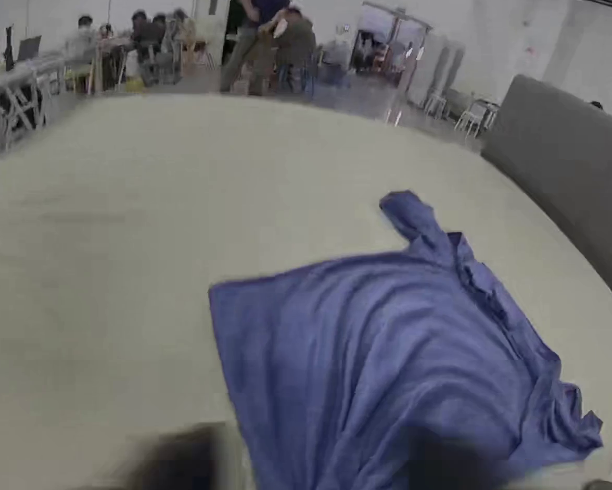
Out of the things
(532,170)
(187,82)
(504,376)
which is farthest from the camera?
(187,82)

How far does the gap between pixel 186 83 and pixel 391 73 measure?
17.245 ft

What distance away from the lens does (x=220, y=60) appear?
5.552 metres

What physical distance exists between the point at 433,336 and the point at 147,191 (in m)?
0.531

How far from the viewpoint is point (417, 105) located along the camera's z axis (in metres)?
6.105

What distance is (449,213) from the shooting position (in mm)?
667

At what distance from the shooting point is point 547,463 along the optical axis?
0.214m

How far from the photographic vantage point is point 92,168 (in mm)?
551

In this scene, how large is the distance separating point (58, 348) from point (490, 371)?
52.9 cm

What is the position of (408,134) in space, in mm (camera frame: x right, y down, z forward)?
(452, -512, 1246)

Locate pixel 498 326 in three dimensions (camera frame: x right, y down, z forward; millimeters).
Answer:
(297, 114, 382)

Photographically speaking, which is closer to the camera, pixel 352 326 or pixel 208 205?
pixel 352 326

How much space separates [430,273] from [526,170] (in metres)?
1.075

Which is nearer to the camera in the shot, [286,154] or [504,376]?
[504,376]

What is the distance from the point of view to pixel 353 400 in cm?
27.0

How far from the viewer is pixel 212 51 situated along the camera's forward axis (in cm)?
530.1

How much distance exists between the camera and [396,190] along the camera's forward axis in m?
0.696

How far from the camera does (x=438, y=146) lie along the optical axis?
1.230 meters

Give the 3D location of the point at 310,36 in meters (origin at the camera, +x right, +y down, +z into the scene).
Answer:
(0.057, -2.814, 3.396)

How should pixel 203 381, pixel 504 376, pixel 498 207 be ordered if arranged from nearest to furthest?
1. pixel 203 381
2. pixel 504 376
3. pixel 498 207

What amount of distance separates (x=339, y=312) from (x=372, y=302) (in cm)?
5.0

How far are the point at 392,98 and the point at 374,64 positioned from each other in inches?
48.09

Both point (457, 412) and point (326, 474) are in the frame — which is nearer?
point (326, 474)
